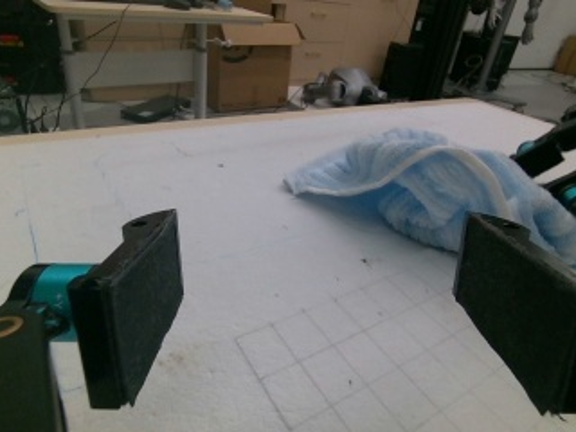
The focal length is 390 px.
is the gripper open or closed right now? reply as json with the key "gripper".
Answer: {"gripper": "open"}
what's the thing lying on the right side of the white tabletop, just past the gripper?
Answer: it's a fluffy light blue towel with a pale trim.
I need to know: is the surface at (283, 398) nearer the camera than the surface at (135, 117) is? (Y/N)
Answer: Y
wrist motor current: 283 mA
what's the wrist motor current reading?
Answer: the wrist motor current reads 283 mA.
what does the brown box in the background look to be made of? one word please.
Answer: cardboard
